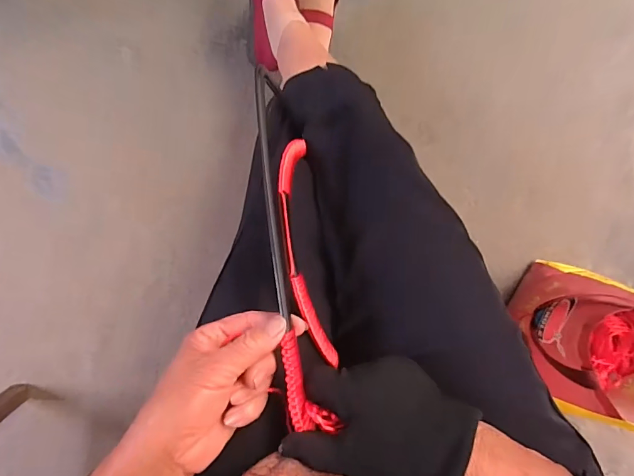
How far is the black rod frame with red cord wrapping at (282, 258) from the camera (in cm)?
36.1
